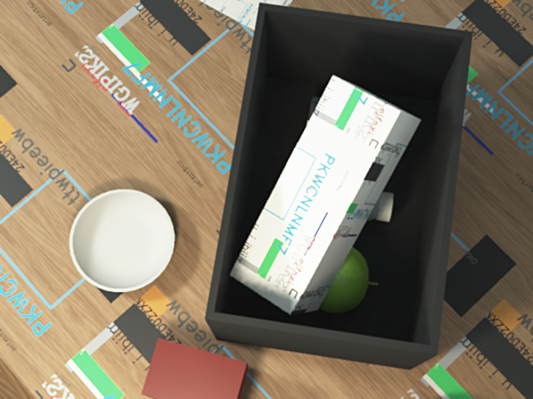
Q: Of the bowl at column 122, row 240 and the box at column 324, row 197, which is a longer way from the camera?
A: The bowl
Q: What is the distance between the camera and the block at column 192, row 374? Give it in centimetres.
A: Approximately 90.4cm
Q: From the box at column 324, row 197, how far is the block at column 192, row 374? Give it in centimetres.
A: Approximately 21.8cm
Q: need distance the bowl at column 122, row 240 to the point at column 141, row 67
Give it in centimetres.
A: Approximately 19.8cm
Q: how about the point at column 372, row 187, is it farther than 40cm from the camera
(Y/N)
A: Y
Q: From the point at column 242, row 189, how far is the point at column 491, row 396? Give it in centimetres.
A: Approximately 32.8cm
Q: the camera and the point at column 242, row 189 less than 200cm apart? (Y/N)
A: Y
